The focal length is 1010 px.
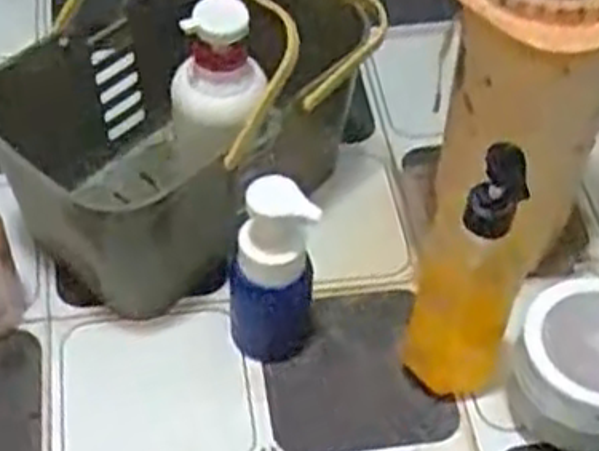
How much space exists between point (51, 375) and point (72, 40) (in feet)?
0.82

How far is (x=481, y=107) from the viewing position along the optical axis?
679 mm

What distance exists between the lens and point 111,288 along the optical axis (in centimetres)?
81.9

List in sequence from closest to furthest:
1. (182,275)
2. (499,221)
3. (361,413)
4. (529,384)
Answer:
(499,221)
(529,384)
(361,413)
(182,275)

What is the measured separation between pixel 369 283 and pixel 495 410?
0.14 m

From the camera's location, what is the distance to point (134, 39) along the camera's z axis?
0.78 metres

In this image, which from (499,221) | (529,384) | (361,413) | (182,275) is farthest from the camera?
(182,275)

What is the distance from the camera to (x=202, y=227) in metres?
0.79

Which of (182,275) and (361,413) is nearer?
(361,413)

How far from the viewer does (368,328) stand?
0.76m

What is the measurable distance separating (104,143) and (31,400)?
242 mm

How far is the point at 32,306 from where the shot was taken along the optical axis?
76.5 centimetres

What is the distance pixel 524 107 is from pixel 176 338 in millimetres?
299

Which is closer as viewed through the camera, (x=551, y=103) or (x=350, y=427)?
(x=551, y=103)

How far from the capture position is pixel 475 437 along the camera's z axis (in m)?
0.71

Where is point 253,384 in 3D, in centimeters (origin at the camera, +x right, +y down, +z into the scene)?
(-3.4, 11.7, 74.0)

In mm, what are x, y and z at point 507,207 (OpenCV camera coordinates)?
(123, -11, 599)

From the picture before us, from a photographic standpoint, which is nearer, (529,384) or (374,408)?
(529,384)

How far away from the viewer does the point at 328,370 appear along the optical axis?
2.451 ft

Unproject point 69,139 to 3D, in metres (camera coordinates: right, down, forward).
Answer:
(-0.197, -0.073, 0.863)

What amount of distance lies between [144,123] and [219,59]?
0.18 metres

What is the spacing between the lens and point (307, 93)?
72.7 centimetres

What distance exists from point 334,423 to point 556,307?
0.595 feet
